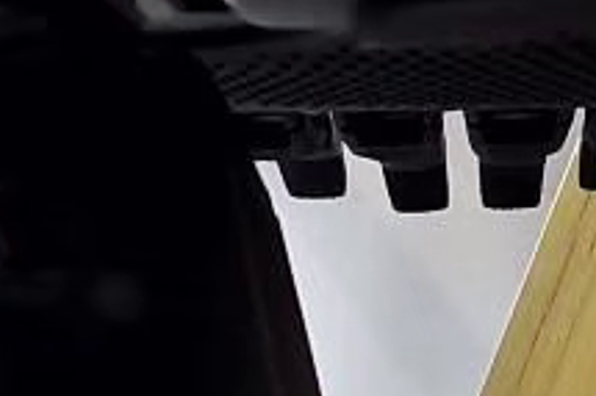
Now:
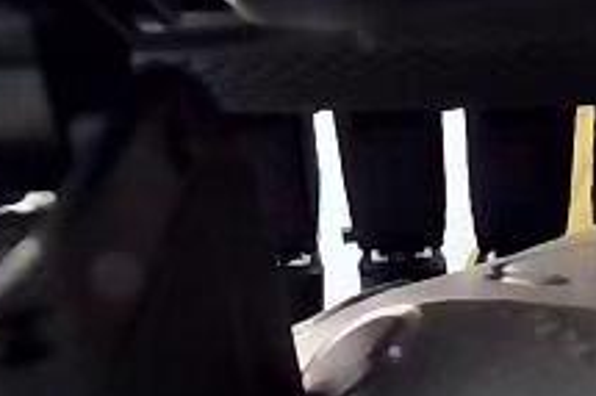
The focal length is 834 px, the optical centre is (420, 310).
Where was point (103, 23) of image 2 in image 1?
on the gripper
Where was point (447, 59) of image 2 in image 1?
on the gripper
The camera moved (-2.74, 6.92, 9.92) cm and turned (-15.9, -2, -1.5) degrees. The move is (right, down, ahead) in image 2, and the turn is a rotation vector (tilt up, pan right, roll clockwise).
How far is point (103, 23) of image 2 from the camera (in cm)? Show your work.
Match in image 1: it moves with the camera, so can't triangulate
Depth by eye ≈ 5.3 cm
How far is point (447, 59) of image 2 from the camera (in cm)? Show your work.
Match in image 1: it moves with the camera, so can't triangulate
Depth by eye ≈ 7.2 cm
